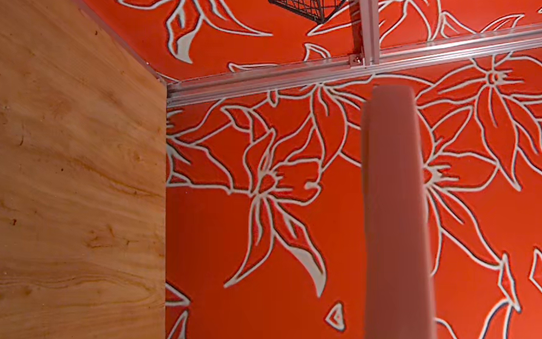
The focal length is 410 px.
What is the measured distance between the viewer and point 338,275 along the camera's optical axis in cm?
73.8

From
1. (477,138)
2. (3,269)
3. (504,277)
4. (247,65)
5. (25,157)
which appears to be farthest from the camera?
(247,65)

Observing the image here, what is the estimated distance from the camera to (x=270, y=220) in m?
0.80

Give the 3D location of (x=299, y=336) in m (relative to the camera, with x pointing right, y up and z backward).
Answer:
(0.057, -0.264, -0.733)

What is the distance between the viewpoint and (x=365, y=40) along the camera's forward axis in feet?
2.32

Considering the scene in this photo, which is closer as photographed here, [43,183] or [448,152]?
[43,183]

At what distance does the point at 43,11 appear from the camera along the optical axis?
1.814ft

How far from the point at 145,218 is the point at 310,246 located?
269 millimetres

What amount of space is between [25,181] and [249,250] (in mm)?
379

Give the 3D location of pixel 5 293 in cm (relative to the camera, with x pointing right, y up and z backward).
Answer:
(-22.6, -10.1, -46.2)

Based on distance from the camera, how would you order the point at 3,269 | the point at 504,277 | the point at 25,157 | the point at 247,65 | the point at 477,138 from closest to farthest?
the point at 3,269 → the point at 25,157 → the point at 504,277 → the point at 477,138 → the point at 247,65

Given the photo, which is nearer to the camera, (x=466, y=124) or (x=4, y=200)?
(x=4, y=200)

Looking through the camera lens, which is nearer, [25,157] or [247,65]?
[25,157]

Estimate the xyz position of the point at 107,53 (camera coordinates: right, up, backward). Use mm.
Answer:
(-220, 158, -662)

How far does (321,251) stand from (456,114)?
1.178 ft

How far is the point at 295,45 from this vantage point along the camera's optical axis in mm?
777

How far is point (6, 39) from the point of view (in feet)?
1.64

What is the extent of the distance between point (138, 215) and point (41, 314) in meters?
0.20

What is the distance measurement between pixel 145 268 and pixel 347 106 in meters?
0.43

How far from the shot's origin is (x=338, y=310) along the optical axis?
2.375 ft

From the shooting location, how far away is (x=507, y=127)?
2.329ft

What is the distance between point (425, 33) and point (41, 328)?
687 millimetres

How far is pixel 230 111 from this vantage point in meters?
0.88
